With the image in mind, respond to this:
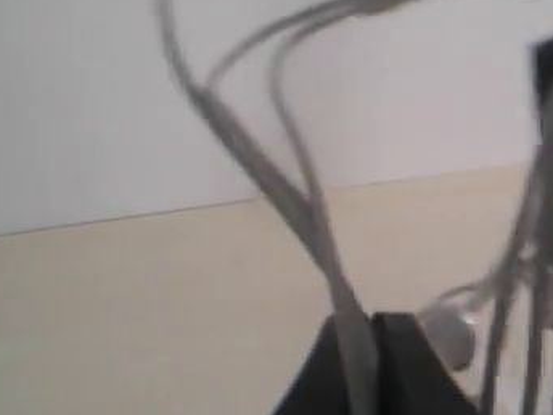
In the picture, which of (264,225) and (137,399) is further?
(264,225)

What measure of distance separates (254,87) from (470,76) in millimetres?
217

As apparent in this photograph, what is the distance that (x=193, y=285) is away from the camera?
62.6cm

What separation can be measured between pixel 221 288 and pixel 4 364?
160 millimetres

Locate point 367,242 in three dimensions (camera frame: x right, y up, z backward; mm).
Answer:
(80, -31, -699)

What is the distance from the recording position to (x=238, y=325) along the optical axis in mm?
595

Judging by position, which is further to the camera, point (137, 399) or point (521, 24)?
point (521, 24)

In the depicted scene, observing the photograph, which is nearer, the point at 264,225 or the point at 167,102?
the point at 167,102

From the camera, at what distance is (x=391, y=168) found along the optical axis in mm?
762

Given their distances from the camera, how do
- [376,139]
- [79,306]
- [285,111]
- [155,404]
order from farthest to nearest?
[376,139]
[285,111]
[79,306]
[155,404]

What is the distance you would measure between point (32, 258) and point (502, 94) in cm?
44.9

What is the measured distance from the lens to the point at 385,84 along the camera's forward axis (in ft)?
2.278

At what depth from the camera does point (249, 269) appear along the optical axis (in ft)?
2.134

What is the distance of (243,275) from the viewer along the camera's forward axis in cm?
64.2

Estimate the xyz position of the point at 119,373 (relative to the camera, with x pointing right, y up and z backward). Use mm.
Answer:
(-102, -109, -546)

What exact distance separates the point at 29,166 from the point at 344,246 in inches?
10.29

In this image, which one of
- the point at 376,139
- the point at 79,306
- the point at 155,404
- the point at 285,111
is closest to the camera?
the point at 155,404

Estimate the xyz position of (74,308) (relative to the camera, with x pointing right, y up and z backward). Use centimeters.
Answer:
(-14.3, -7.1, -59.3)

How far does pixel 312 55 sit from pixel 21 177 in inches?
9.58

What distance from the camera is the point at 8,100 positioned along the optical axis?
0.581 m

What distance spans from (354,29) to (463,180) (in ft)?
0.777

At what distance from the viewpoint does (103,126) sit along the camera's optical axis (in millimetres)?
620

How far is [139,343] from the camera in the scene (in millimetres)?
571
